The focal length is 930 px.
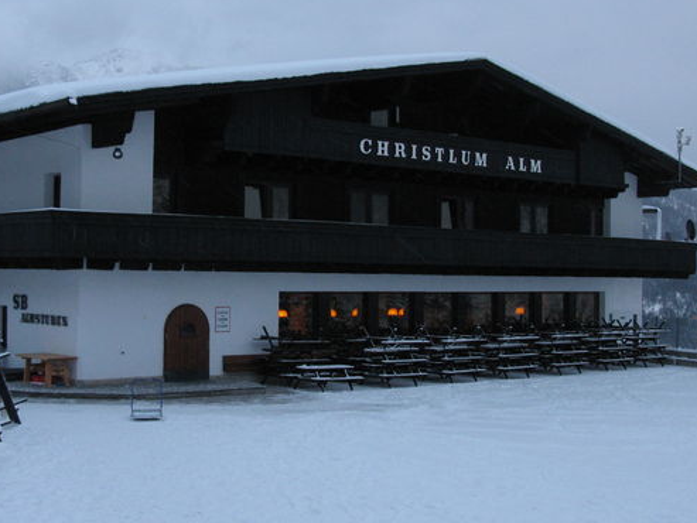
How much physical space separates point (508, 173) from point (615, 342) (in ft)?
22.8

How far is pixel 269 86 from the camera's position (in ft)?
78.4

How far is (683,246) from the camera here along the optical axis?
119 feet

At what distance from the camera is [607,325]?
34017 mm

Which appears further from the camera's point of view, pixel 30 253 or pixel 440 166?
pixel 440 166

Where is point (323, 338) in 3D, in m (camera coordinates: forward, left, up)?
(26.67, 0.73, -2.19)

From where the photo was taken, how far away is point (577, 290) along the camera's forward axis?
34.7 m

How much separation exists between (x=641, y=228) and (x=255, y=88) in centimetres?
2018

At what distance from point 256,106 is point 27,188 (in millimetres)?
6662

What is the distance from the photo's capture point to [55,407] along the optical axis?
19318 mm

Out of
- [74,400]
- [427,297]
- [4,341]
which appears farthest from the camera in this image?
[427,297]

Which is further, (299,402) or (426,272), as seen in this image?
(426,272)

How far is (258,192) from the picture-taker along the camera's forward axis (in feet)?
88.1

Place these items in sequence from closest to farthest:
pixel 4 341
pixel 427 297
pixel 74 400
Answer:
pixel 74 400
pixel 4 341
pixel 427 297

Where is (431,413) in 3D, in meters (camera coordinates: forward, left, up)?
(20.27, -1.78, -3.26)

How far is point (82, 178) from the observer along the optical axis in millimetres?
22577

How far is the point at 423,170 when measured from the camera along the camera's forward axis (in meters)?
28.8

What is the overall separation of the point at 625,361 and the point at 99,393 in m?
18.6

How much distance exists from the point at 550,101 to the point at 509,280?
6199 mm

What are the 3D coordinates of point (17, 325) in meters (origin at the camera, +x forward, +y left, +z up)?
(24.97, 8.98, -1.75)

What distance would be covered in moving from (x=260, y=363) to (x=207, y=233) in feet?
13.7

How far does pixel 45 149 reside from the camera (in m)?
24.1
